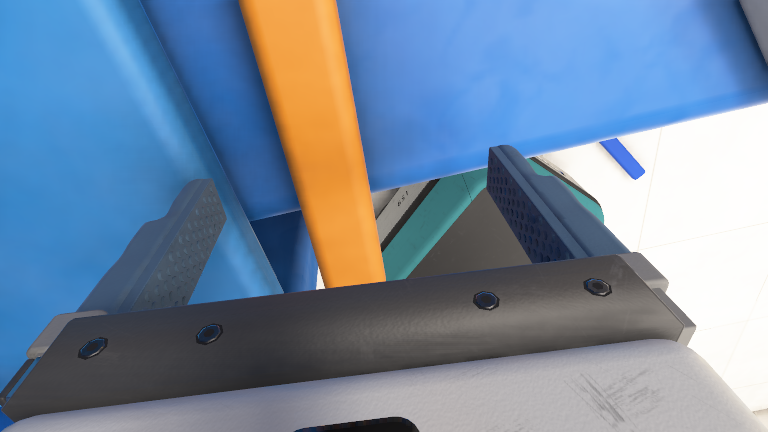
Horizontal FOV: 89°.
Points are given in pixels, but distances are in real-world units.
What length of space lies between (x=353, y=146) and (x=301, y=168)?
25 mm

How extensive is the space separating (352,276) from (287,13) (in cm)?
12.7

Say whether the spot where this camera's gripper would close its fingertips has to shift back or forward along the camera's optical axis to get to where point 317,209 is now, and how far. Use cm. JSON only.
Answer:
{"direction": "forward", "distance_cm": 2.2}

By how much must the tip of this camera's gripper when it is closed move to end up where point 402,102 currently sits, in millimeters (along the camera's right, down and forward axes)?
(21, -40, 21)

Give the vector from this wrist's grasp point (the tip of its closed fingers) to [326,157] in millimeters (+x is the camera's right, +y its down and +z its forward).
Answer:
(-13, -12, 8)

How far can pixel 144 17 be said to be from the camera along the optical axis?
0.147 m

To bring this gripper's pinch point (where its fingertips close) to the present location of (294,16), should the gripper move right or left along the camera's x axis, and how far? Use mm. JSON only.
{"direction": "left", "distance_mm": 20}

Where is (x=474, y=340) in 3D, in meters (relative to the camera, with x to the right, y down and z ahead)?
(0.015, 0.021, 0.065)

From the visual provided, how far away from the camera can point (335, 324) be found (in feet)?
0.230

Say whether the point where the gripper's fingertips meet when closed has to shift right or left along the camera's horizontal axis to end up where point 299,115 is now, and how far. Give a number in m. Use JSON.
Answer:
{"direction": "left", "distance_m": 0.022}

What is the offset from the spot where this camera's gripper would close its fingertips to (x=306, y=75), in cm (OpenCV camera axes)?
(-1.8, -4.1, -1.1)

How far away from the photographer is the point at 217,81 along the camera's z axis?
0.565ft

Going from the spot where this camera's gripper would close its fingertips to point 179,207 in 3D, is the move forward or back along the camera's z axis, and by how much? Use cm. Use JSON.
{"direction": "back", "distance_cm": 2.6}

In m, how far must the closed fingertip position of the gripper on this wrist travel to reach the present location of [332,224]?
0.035

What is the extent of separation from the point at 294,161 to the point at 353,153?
2.6 centimetres

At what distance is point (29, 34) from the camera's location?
0.131 m

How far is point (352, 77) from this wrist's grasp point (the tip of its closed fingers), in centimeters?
5.0

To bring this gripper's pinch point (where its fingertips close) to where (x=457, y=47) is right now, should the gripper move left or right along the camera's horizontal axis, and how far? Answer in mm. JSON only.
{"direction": "right", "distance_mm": 45}

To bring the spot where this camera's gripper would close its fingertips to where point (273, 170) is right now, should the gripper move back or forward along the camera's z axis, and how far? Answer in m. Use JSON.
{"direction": "forward", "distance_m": 0.035}

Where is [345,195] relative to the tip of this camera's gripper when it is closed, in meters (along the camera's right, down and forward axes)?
(-0.006, 0.004, 0.020)
